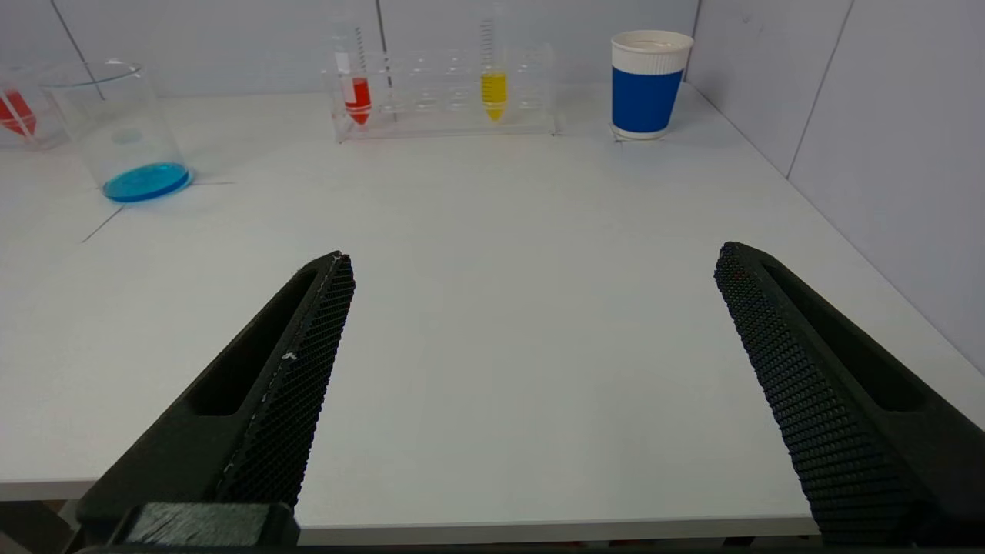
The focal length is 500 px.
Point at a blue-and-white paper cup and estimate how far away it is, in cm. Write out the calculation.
Position in the image: (651, 52)
Edge pixels: (612, 84), (679, 84)
Apparent span = 679 - 612 = 67 px
Physical span: about 6.3 cm
Distance from the camera = focal length * physical span / apparent span = 500 * 6.3 / 67 = 47.0 cm
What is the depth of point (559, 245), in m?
0.38
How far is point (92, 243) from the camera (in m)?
0.40
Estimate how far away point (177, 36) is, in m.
0.63
